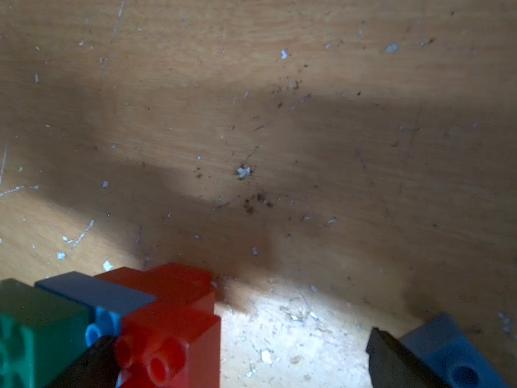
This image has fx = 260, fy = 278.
Pointing the TCP at the long green brick at (x=25, y=326) means moving it in the image up.
For the arm to point straight at the blue building block at (x=439, y=342), its up/down shift in the gripper's own frame is 3 millimetres up.
With the gripper as reference, the blue building block at (x=439, y=342) sits to the right.
Measured left/right from the fingertips, the long green brick at (x=25, y=326) sits 68 millimetres to the left.
